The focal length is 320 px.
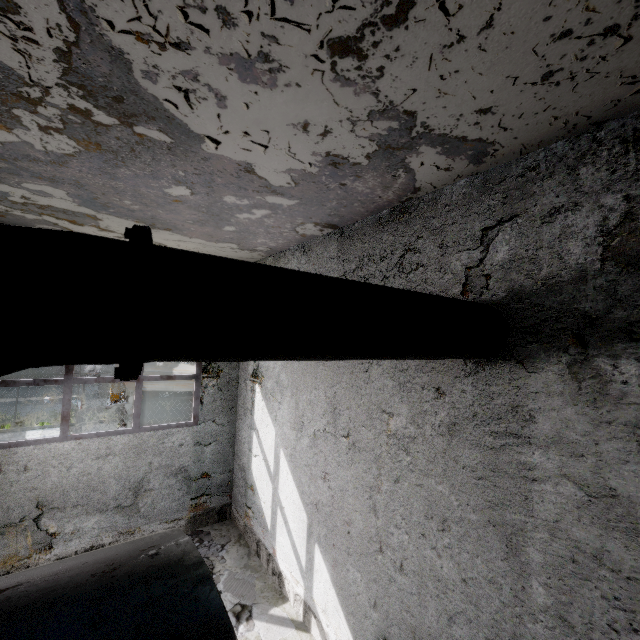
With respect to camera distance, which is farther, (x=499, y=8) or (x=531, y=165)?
(x=531, y=165)

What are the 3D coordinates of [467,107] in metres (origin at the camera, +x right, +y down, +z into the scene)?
(1.17, -1.69, 2.55)

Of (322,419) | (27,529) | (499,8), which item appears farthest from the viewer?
(27,529)

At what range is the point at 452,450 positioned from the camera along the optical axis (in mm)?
3568

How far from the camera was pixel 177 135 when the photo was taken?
3.09 meters

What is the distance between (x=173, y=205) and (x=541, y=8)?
182 inches

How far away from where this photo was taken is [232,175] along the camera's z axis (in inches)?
151

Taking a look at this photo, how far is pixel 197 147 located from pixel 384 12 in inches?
85.6

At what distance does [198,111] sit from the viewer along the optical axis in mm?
2738

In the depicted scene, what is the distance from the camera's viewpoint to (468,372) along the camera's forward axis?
3477mm

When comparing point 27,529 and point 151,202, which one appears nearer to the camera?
point 151,202

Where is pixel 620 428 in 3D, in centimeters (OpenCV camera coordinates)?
(231, 83, 246)

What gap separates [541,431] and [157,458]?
25.8 ft

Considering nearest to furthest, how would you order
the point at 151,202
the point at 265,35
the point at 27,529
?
the point at 265,35, the point at 151,202, the point at 27,529

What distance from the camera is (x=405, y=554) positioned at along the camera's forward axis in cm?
399

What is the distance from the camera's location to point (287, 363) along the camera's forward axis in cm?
668

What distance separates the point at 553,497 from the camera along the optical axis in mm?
2779

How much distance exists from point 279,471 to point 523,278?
18.9ft

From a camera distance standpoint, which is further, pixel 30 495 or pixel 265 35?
pixel 30 495

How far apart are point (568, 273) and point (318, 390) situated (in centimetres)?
402

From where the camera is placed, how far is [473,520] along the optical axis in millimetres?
3328

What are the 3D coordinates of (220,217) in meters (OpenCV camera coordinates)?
(-1.64, -1.69, 5.28)

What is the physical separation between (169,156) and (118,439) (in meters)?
6.46
